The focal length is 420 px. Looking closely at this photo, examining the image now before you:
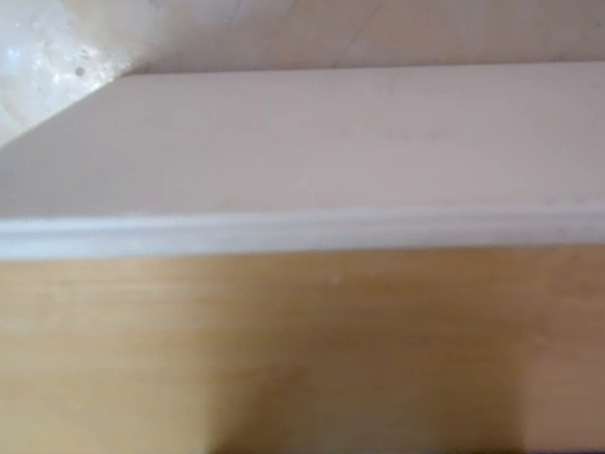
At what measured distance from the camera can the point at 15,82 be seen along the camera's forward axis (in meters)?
0.11

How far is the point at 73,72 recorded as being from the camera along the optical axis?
0.342ft

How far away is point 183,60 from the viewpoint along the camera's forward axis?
0.10 meters

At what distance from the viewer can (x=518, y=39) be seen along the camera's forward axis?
0.09m

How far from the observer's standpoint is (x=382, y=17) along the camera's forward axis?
0.09m

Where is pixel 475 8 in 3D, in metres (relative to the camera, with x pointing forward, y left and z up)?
(0.085, -0.039, 0.045)

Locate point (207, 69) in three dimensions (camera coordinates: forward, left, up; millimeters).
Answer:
(100, 22, 35)

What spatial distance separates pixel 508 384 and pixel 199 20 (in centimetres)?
9.0

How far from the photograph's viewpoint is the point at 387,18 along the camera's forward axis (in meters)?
0.09

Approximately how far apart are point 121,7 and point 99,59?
1.4 centimetres

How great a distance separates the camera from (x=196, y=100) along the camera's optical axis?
3.40 inches

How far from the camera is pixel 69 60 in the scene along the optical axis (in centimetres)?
10.3

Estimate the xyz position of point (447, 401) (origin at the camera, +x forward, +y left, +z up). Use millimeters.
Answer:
(62, -22, -24)

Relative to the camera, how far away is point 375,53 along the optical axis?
0.09m

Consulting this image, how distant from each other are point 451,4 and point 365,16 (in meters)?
0.02
